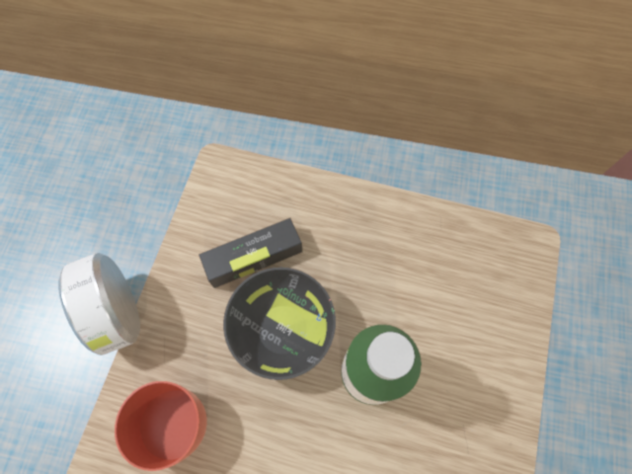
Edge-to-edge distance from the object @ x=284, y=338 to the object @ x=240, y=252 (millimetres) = 17 millimetres
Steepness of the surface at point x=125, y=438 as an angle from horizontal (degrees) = 87°
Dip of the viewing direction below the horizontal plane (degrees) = 69°
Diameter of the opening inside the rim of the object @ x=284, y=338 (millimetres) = 93 millimetres
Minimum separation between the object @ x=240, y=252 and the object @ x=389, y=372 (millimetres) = 105 millimetres
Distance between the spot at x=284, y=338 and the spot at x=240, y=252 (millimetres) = 90 millimetres
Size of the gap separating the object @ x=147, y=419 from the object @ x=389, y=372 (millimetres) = 121 millimetres
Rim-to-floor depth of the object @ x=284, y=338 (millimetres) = 41 millimetres
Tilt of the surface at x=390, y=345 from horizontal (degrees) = 0°
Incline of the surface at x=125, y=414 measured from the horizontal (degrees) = 87°
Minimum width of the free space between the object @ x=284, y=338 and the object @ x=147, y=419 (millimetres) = 45 millimetres
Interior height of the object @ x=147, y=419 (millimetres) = 46 millimetres
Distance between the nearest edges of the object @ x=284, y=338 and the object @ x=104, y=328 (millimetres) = 77 millimetres
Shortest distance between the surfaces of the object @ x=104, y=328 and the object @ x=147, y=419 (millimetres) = 39 millimetres
